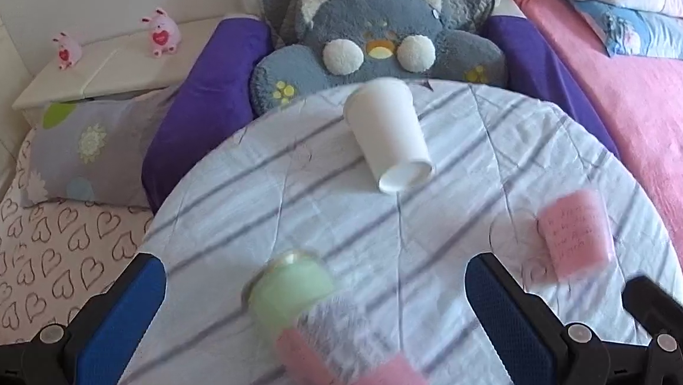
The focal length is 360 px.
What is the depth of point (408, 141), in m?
0.315
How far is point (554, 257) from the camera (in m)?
0.239
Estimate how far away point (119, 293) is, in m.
0.082
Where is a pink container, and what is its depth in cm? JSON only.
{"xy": [574, 225], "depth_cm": 22.8}
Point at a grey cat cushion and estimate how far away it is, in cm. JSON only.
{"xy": [358, 30], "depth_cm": 84.1}
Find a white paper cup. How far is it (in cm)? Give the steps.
Pixel: (381, 118)
Opposite edges: (370, 82), (407, 189)
Apparent span = sqrt((407 - 370)**2 + (189 - 82)**2) = 113 px
True span ~ 10.9 cm
Distance = focal length * true span / apparent span = 360 * 10.9 / 113 = 34.7 cm
